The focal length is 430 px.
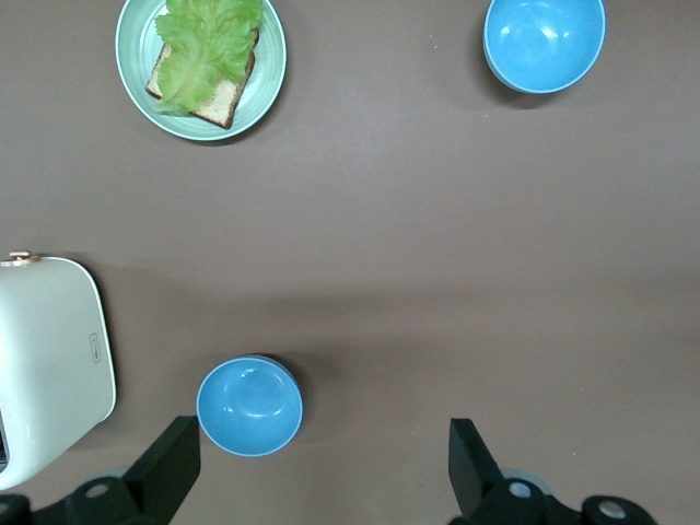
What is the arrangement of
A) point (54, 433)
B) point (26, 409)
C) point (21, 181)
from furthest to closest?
point (21, 181) > point (54, 433) > point (26, 409)

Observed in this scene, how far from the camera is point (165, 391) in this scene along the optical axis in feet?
1.953

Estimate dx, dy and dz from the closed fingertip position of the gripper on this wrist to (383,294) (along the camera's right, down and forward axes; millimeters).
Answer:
(51, -25, 408)

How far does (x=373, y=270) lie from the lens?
566mm

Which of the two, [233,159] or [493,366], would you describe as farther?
[493,366]

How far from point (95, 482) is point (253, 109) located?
0.483 meters

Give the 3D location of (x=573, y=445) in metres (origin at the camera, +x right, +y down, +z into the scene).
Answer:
(0.321, 0.260, 0.612)

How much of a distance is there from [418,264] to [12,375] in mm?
459

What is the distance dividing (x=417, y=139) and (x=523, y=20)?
18.4cm

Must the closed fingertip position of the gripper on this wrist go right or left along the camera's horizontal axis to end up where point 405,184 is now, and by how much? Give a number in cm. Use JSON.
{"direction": "right", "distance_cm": 7.7}

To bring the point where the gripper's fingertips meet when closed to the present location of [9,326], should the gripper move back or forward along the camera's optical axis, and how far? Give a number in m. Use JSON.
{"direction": "forward", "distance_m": 0.244}

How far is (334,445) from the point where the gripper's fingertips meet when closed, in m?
0.489

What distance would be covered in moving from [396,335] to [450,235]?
0.153 meters

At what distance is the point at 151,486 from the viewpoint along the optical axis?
116 mm

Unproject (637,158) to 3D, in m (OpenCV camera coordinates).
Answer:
(0.365, -0.141, 0.541)

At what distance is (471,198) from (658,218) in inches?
9.88

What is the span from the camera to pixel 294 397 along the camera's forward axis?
22.47 inches

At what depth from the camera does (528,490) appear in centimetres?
10.2

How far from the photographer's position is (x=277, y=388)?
0.584 m

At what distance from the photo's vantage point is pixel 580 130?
1.754ft

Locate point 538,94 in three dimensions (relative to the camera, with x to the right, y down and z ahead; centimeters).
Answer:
(23.2, -21.6, 52.7)

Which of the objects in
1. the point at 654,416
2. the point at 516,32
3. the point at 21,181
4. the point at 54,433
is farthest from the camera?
the point at 654,416

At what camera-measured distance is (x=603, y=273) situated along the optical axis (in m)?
0.567

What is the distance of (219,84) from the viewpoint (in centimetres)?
50.1

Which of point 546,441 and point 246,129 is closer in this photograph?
point 246,129

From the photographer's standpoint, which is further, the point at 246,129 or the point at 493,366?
the point at 493,366

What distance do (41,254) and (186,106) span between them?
0.287 metres
